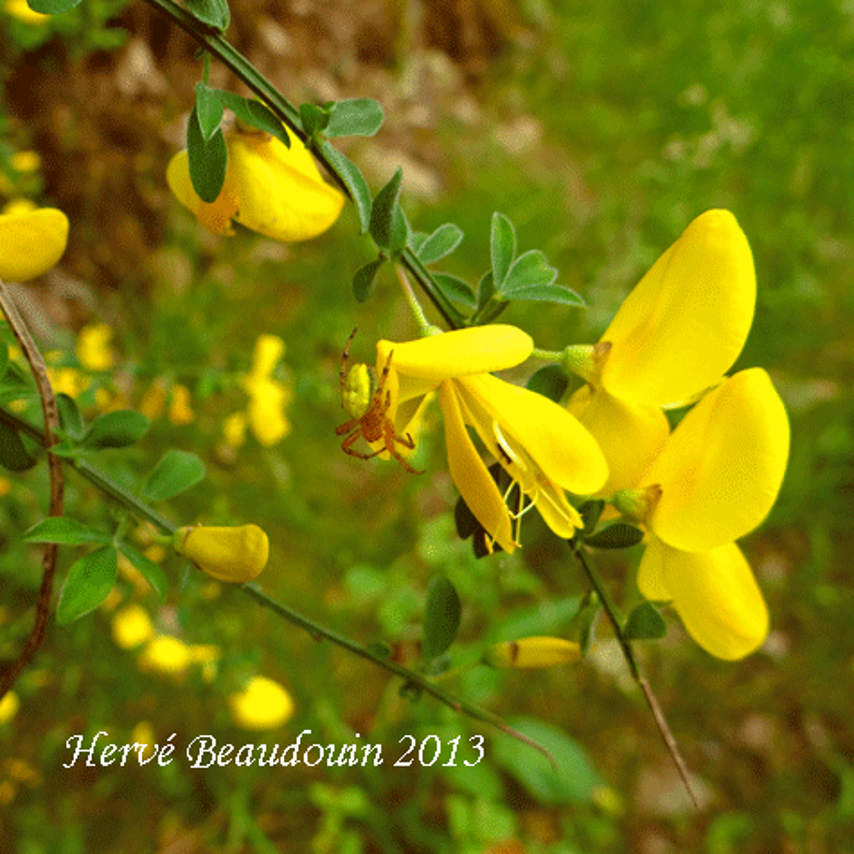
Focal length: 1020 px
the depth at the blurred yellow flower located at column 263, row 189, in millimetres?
~99 millimetres.
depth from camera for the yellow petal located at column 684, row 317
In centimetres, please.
~9.2 centimetres.
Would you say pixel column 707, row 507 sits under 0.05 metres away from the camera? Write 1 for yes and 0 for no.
0
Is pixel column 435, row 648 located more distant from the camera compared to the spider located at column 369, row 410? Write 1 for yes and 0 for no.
1
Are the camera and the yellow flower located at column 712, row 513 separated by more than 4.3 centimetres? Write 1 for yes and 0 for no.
1
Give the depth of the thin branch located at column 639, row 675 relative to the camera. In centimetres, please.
~10.2 centimetres.
